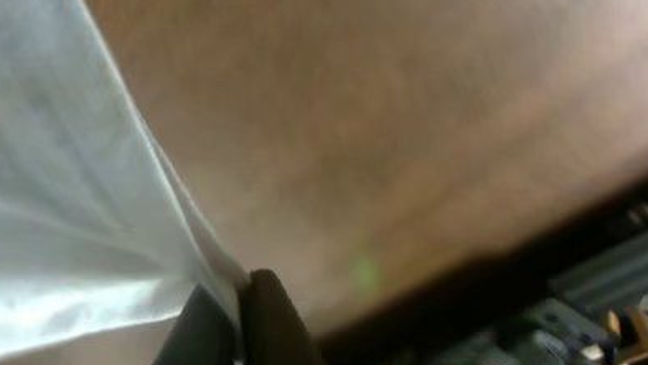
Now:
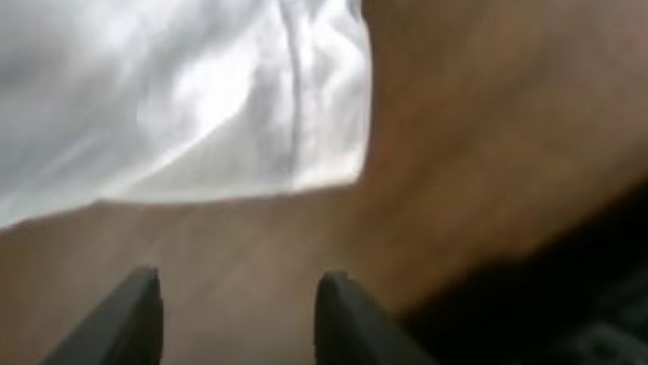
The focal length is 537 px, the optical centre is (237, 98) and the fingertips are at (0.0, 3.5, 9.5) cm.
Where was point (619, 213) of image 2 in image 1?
[572, 223]
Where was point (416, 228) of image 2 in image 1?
[425, 233]
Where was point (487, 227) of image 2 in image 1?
[478, 231]
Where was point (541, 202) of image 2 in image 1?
[522, 214]
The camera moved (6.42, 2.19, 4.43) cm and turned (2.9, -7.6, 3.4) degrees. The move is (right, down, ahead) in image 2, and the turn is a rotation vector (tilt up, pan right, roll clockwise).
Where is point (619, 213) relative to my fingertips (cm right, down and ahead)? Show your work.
Same point in image 1: (572, 223)
Lens distortion: small
With the camera's turn undone = (572, 223) rotated by (-2.9, 7.6, -3.4) degrees = (695, 242)
Parallax in x = 695 − 619 = 76 px
Pixels from centre = 695 − 237 = 458 px
Depth = (focal length × move right − pixels from centre × move ahead) ÷ parallax = (537 × 6.42 − 458 × 4.43) ÷ 76 = (3447.54 − 2028.94) ÷ 76 = 1418.6 ÷ 76 = 18.7 cm
Right of the camera ≈ 13.5 cm
Down from the camera ≈ 4.1 cm
Offset = (right, down, depth) − fingertips = (13.5, 4.1, 18.7) − (0.0, 3.5, 9.5) = (13.5, 0.6, 9.2) cm
Is that point where the fingertips would close? no
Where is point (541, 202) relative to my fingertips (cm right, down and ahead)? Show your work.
Same point in image 1: (522, 214)
Lens distortion: small
With the camera's turn undone = (522, 214) rotated by (-2.9, 7.6, -3.4) degrees = (633, 233)
Parallax in x = 633 − 541 = 92 px
Pixels from centre = 633 − 237 = 396 px
Depth = (focal length × move right − pixels from centre × move ahead) ÷ parallax = (537 × 6.42 − 396 × 4.43) ÷ 92 = (3447.54 − 1754.28) ÷ 92 = 1693.26 ÷ 92 = 18.4 cm
Right of the camera = (x − centre x) × depth ÷ focal length = (541 − 237) × 18.4 ÷ 537 = 10.4 cm
Down from the camera = (y − centre y) × depth ÷ focal length = (202 − 98) × 18.4 ÷ 537 = 3.6 cm
Offset = (right, down, depth) − fingertips = (10.4, 3.6, 18.4) − (0.0, 3.5, 9.5) = (10.4, 0.1, 8.9) cm
Is that point where the fingertips would close? no
